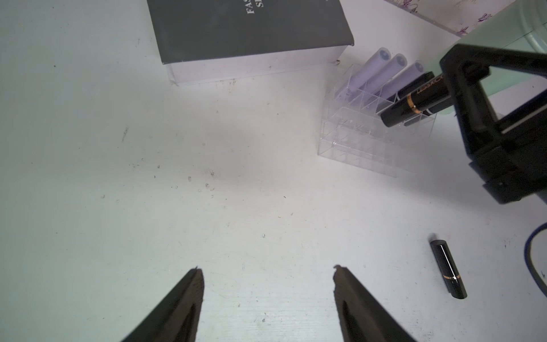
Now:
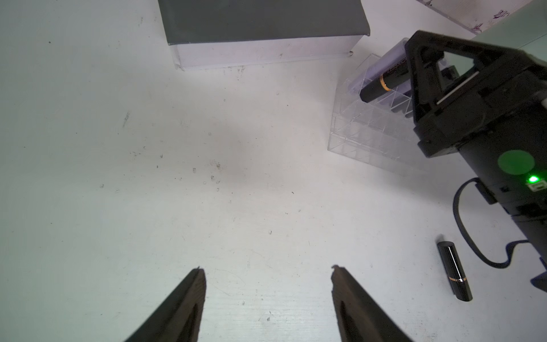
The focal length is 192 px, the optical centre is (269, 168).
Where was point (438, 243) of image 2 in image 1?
[431, 242]
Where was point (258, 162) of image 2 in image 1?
[250, 168]
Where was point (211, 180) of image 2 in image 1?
[205, 188]
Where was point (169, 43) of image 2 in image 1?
[163, 62]
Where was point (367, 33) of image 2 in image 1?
[352, 43]
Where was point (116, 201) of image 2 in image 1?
[117, 210]
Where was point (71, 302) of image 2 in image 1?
[75, 307]
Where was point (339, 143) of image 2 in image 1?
[329, 148]
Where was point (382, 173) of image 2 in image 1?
[372, 175]
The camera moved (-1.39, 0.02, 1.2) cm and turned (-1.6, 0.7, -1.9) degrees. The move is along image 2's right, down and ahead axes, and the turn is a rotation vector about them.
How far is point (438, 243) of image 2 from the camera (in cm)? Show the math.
Match in image 1: (431, 242)
Lens distortion: small
Without the rotation = (431, 242) rotated by (1.6, -0.7, 1.9) degrees = (423, 240)
Shift in x = 423 - 438 = -15 px
Pixels from centre = 423 - 269 = 154 px
Depth = (focal length × move right - pixels from centre × move ahead) / shift = (192 × (-1.39) - 154 × 1.2) / (-15) = (-266.88 - 184.8) / (-15) = -451.68 / (-15) = 30.1 cm
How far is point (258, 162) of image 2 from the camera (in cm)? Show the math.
Match in image 1: (250, 168)
Lens distortion: small
Without the rotation = (250, 168) rotated by (1.6, -0.7, 1.9) degrees = (248, 162)
Shift in x = 248 - 258 = -10 px
Pixels from centre = 248 - 269 = -21 px
Depth = (focal length × move right - pixels from centre × move ahead) / shift = (192 × (-1.39) - (-21) × 1.2) / (-10) = (-266.88 - (-25.2)) / (-10) = -241.68 / (-10) = 24.2 cm
